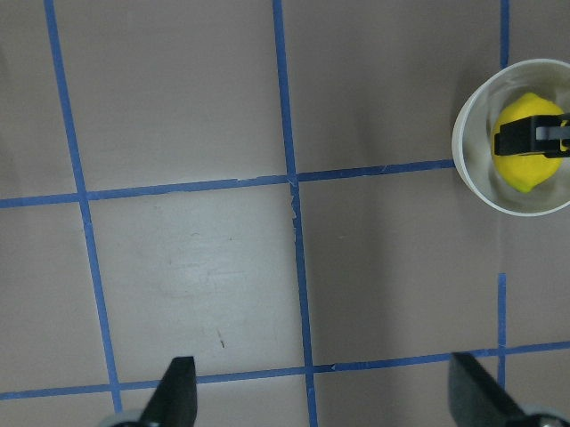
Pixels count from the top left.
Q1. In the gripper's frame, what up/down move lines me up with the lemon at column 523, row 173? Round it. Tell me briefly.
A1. The gripper should go 3in up.

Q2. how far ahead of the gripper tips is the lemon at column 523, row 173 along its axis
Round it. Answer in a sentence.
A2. Along the tool axis, the lemon at column 523, row 173 sits beyond the tool tip by 11in.

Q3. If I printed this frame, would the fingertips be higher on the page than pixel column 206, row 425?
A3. Yes.

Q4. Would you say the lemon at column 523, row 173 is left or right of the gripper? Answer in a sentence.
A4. Horizontally, the lemon at column 523, row 173 is offset from the gripper to the right.

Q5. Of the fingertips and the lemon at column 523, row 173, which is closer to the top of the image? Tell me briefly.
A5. The lemon at column 523, row 173 is nearer the top of the image than the fingertips.

